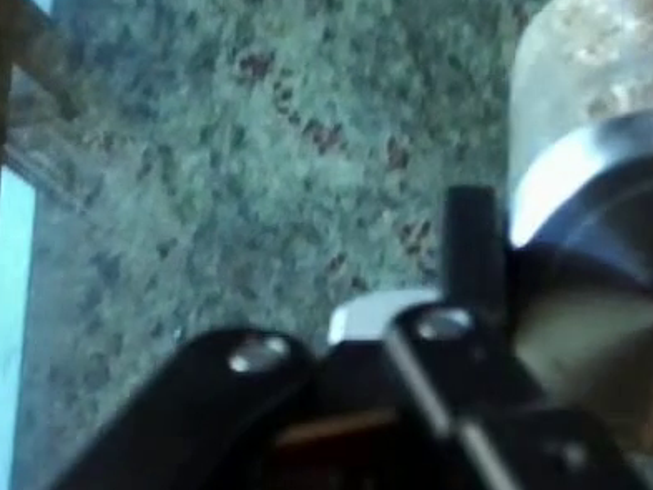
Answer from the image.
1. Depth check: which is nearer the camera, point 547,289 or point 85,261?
Point 547,289.
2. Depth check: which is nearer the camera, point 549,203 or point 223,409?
Point 223,409.
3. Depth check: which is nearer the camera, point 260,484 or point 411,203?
Point 260,484.
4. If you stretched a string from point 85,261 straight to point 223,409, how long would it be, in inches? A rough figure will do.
11 inches.
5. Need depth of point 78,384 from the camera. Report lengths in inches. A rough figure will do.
15 inches.
